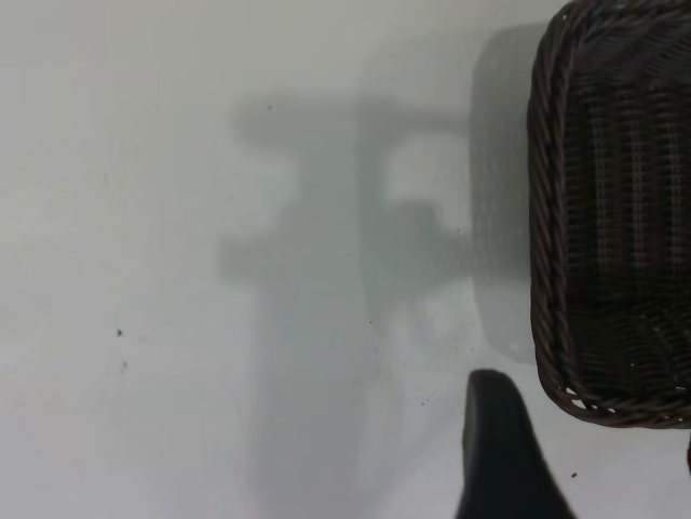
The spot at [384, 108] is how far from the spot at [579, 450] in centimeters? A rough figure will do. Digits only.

25

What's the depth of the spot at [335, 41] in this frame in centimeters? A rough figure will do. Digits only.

39

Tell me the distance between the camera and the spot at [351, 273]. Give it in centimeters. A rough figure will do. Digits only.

41

